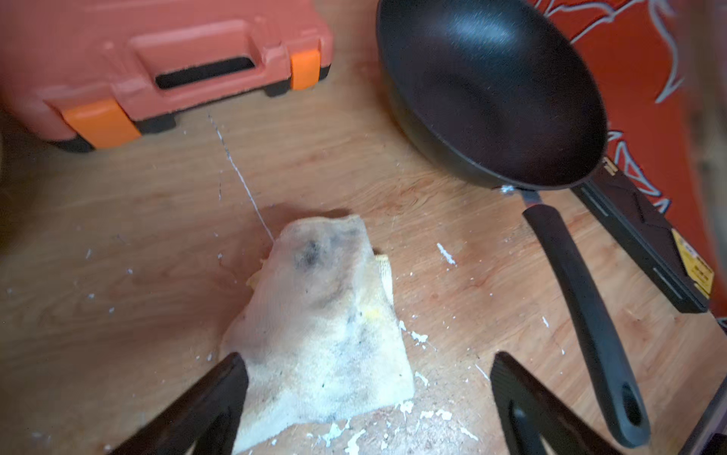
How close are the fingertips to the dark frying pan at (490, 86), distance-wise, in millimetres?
423mm.

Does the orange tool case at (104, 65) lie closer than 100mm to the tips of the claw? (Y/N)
N.

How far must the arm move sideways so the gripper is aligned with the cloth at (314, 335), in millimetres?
Left: 39mm.

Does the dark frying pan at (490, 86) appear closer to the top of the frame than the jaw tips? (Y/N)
Y.

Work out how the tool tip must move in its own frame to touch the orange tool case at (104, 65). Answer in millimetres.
Left: 204mm, up: 99mm and forward: 163mm.

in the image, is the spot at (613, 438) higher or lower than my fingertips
Lower.

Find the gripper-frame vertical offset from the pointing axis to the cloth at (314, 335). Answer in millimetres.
Down: 67mm.

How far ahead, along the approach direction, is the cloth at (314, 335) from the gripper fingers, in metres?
0.068m.

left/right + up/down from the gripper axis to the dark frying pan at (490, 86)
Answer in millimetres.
Right: 188mm and up: 83mm.

